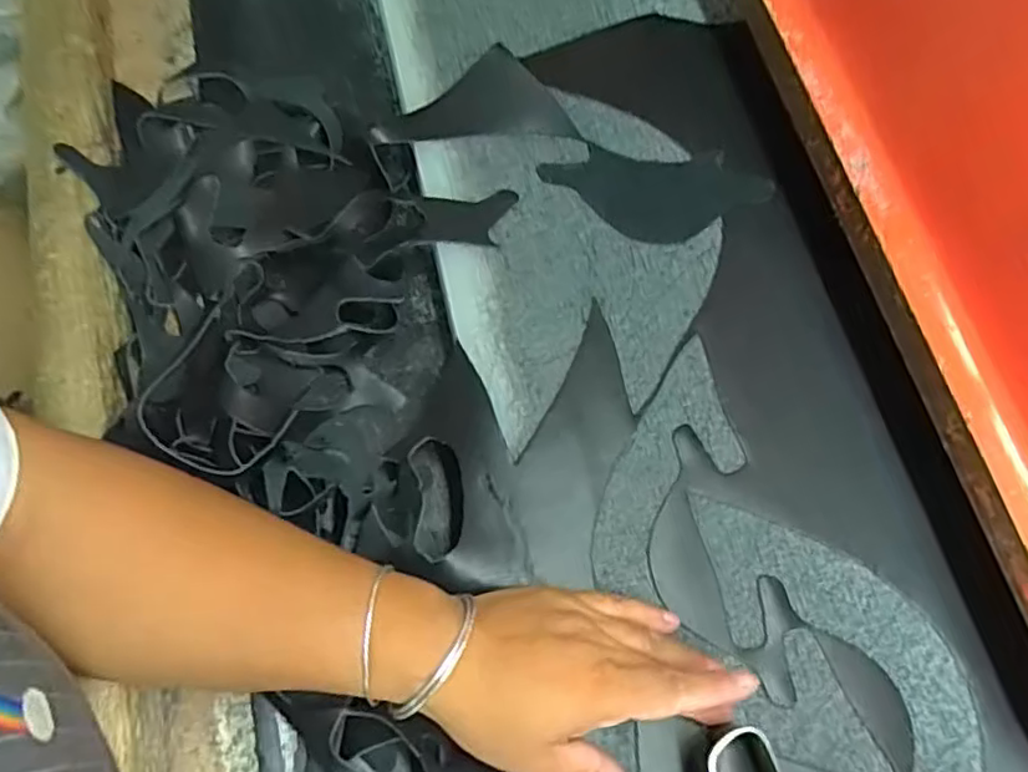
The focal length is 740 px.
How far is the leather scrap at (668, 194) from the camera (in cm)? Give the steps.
Edge pixels: (535, 170), (774, 192)
Physical size ≈ 16.5 cm
Size in pixels = √((774 - 535)² + (192 - 170)²) = 240 px
Distance from the camera = focal length · physical size / size in pixels = 740 · 16.5 / 240 = 50.9 cm
